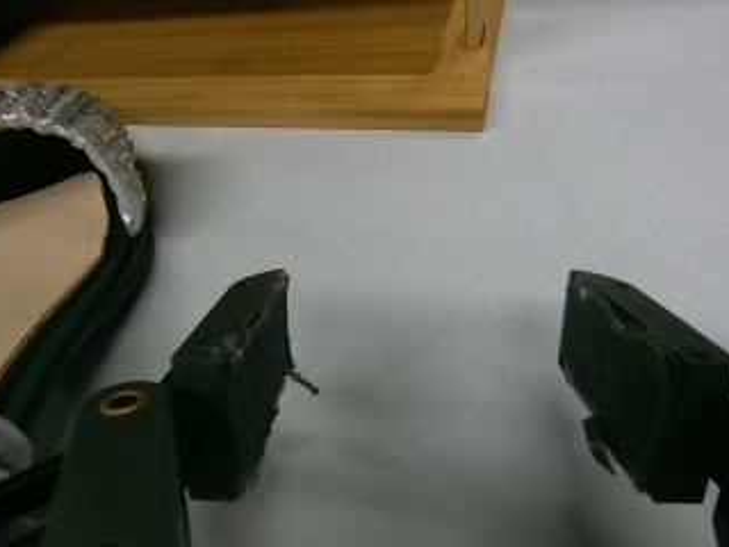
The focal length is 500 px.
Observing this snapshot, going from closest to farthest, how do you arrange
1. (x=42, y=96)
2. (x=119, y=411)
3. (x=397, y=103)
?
(x=119, y=411) → (x=42, y=96) → (x=397, y=103)

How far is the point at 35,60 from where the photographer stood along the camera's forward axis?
10.14 inches

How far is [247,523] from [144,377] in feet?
0.15

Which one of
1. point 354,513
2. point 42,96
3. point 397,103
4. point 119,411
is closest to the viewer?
point 119,411

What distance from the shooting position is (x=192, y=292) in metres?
0.15

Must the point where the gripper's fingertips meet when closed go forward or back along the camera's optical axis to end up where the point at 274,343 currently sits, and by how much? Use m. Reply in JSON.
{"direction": "back", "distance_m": 0.025}

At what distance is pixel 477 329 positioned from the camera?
0.13m

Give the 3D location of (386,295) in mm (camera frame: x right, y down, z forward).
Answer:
(6, 6, 138)

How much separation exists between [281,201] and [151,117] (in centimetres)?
8.0

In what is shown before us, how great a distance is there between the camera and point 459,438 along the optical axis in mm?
112

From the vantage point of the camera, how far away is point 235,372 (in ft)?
0.23

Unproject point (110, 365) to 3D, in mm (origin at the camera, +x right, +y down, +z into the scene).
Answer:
(-71, 26, 141)

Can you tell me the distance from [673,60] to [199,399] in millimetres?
195

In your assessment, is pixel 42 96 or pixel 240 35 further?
pixel 240 35

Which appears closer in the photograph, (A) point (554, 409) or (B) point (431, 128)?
(A) point (554, 409)

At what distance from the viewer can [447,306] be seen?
0.433 ft

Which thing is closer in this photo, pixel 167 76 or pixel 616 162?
pixel 616 162

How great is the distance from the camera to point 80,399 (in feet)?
0.42

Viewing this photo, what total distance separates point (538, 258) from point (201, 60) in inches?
6.95

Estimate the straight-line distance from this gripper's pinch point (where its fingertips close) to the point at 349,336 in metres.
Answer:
0.03

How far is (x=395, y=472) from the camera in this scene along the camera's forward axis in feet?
0.36

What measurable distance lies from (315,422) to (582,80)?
0.493ft

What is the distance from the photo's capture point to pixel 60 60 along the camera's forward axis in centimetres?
25.3

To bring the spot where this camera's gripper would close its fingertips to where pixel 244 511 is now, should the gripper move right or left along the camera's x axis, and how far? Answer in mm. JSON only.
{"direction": "left", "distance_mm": 39}

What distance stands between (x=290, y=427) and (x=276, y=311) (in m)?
0.04

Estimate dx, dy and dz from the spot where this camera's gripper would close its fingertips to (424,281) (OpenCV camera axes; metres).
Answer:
(0.004, -0.004, 0.026)

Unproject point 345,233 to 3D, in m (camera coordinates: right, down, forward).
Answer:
(-0.006, -0.012, 0.154)
